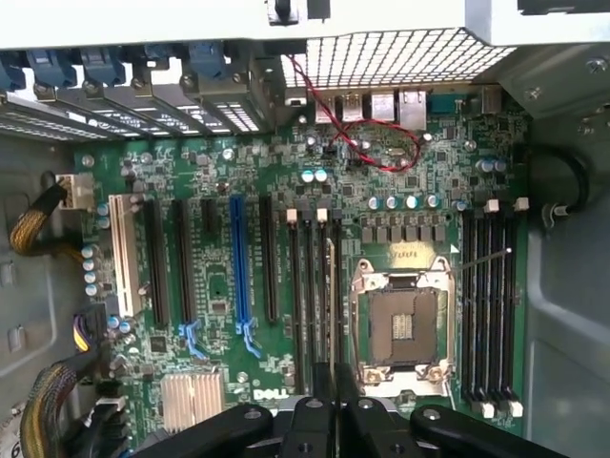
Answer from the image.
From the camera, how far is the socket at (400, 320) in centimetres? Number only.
27.7
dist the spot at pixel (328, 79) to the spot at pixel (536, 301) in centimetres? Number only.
21.2
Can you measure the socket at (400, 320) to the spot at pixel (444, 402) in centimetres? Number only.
7.4
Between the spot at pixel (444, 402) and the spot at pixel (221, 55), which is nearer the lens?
spot at pixel (221, 55)
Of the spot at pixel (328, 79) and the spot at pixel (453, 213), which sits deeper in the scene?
spot at pixel (453, 213)
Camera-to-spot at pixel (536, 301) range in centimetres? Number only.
26.7
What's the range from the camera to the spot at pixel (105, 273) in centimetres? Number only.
27.4
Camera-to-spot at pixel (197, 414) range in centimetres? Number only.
28.1
